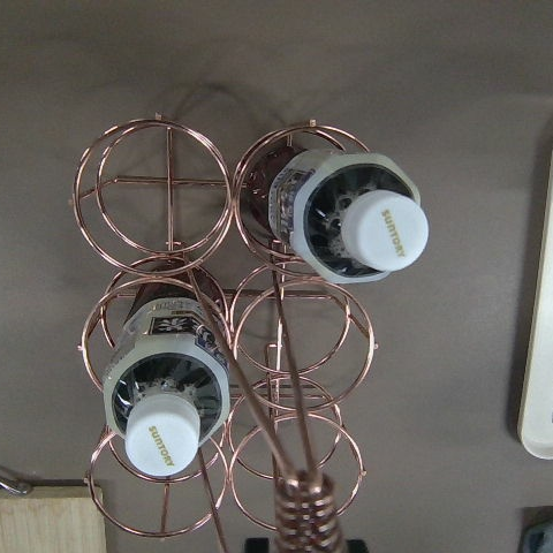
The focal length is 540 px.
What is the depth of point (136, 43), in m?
0.373
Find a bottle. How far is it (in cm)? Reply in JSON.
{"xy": [165, 386], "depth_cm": 24.5}
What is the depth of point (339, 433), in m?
0.474
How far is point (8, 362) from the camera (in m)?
0.436
